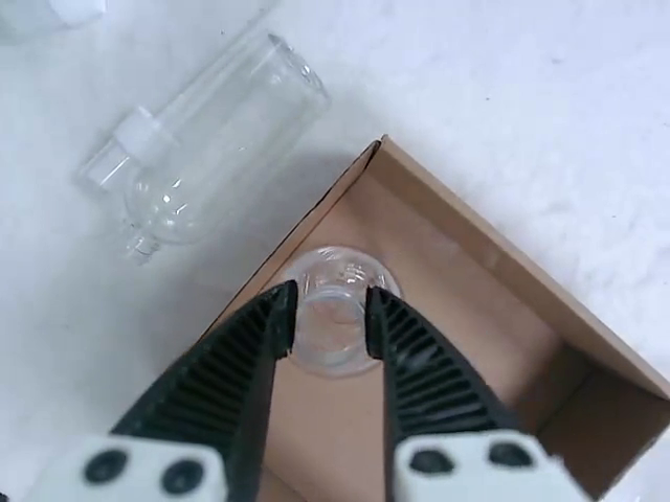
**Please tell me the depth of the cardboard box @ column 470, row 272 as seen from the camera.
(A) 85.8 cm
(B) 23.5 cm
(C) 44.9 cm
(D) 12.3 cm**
B

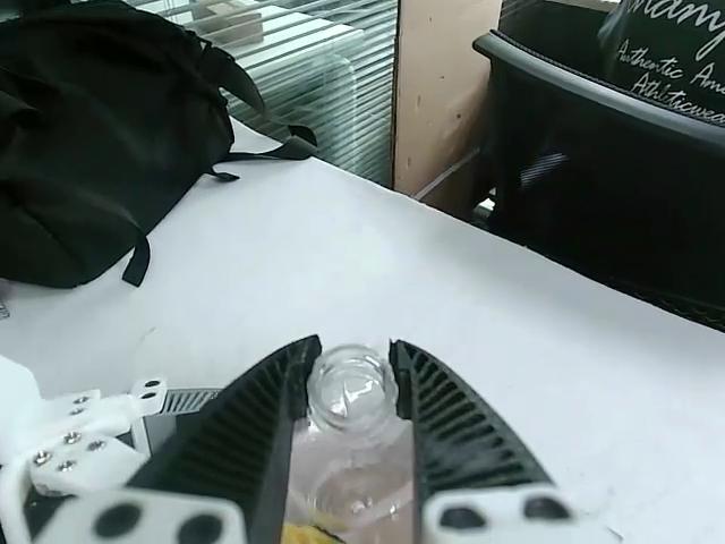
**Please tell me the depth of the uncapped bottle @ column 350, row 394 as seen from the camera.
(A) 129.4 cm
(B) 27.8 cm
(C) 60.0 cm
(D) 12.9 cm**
D

